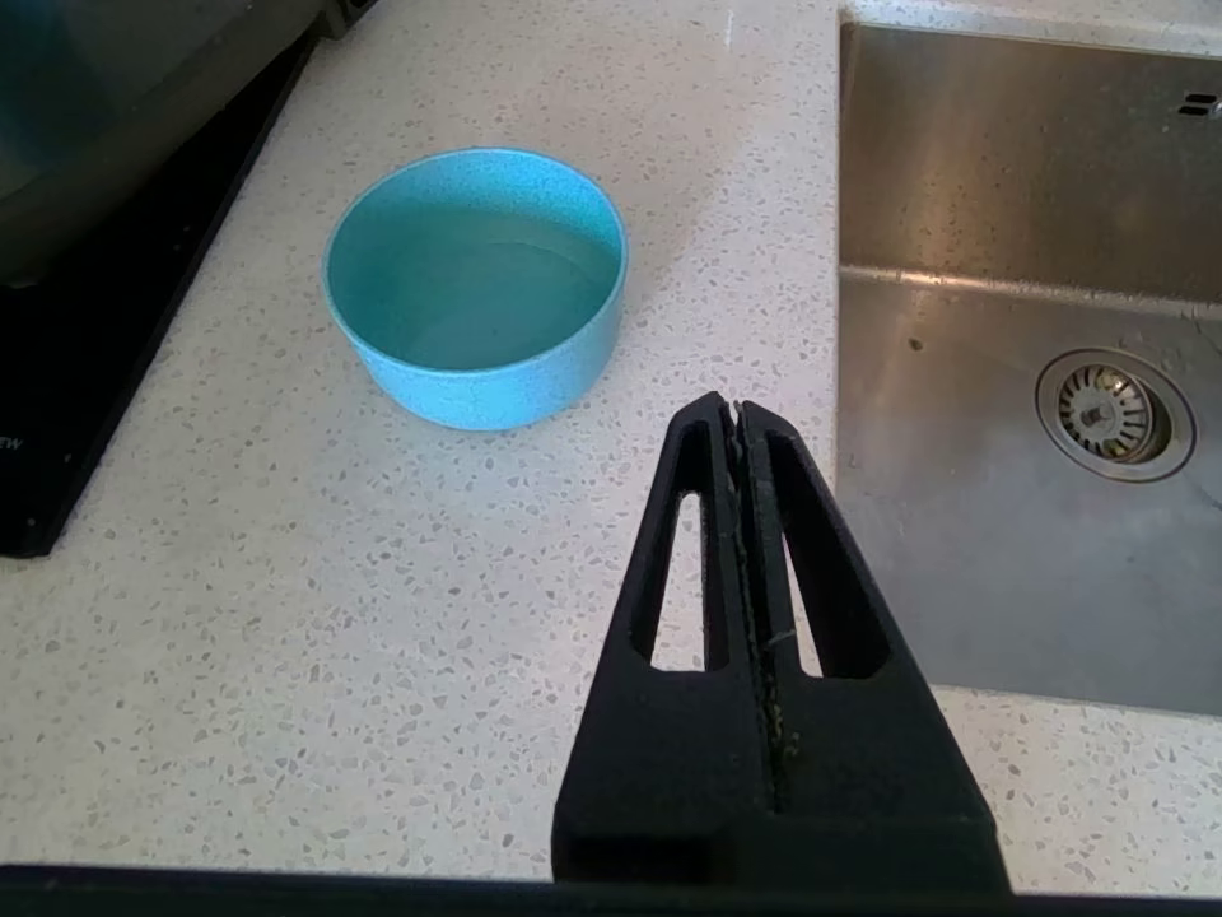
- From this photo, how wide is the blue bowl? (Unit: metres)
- ~0.111 m
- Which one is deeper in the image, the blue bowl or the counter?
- The blue bowl
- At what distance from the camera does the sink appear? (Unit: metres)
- ~0.498 m
